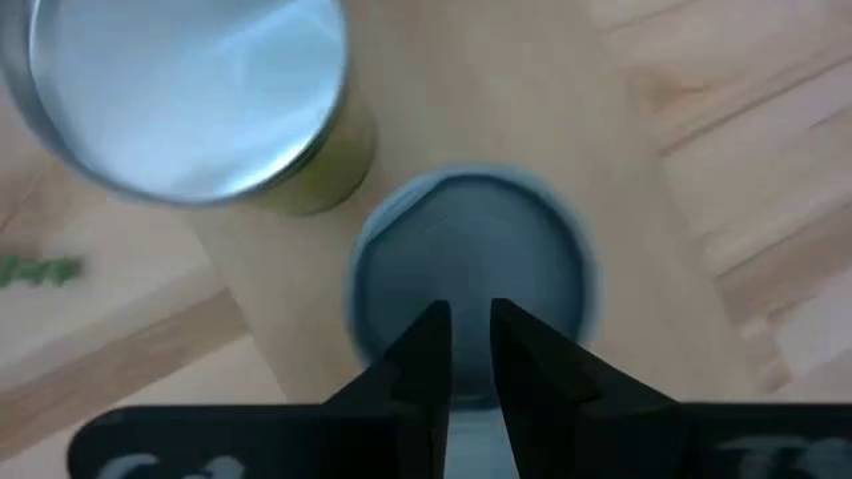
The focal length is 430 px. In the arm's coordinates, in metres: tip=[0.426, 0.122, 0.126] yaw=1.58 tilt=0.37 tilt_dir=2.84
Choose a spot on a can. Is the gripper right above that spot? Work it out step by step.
Can: at (534, 253)
Going straight down, the gripper lands at: (463, 313)
Gap right in the image ~ 0.019 m
Gap up in the image ~ 0.017 m
Image right, in the arm's axes = (cos(yaw), sin(yaw)) = (cos(1.58), sin(1.58)) = (-0.009, 1.000)
Image up, in the arm's axes = (-sin(yaw), cos(yaw)) = (-1.000, -0.009)
Move = gap right * image right + gap up * image up = 0.019 * (-0.009, 1.000) + 0.017 * (-1.000, -0.009) = (-0.017, 0.019) m
New position = tip + move = (0.426, 0.122) + (-0.017, 0.019) = (0.409, 0.141) m
Length of the move = sqrt((-0.017)**2 + 0.019**2) = 0.025 m
Lined up (within 0.02 m)? 0.025 >= 0.02, so no
